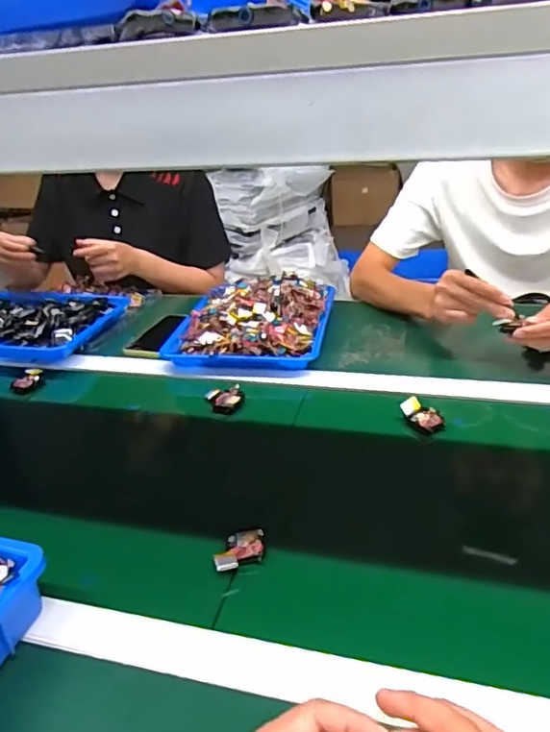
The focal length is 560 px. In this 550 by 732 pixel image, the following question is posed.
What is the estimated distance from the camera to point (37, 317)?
3.209 ft

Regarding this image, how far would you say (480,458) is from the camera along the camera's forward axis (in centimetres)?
107.1

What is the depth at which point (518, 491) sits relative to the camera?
104.3cm

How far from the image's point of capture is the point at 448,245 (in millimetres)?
1030

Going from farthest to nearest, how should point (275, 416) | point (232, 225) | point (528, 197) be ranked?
1. point (232, 225)
2. point (528, 197)
3. point (275, 416)

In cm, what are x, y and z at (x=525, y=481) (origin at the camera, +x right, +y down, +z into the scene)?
(46.9, 21.7, 104.1)

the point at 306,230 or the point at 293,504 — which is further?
the point at 306,230

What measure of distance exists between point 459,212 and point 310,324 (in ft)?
1.195

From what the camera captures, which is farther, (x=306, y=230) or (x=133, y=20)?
(x=306, y=230)

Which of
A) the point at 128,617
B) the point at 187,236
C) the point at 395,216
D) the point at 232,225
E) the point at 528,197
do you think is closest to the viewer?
the point at 128,617

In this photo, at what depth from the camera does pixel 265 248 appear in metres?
1.599

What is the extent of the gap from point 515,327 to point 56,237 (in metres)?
0.934

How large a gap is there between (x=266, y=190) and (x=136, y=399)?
2.972ft

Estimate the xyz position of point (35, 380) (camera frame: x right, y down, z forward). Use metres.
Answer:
(-0.358, 0.022, 0.830)

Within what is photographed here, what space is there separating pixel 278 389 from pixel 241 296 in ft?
0.815

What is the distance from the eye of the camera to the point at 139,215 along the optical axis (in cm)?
115.4

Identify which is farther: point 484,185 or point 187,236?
point 187,236

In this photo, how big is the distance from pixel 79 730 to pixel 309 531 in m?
0.457

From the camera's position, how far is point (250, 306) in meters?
0.921

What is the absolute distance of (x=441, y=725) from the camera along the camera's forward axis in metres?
0.302

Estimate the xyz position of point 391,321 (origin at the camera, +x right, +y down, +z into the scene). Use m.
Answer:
(0.196, -0.075, 0.933)

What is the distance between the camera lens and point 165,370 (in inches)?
32.92

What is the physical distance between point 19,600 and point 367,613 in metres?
0.317
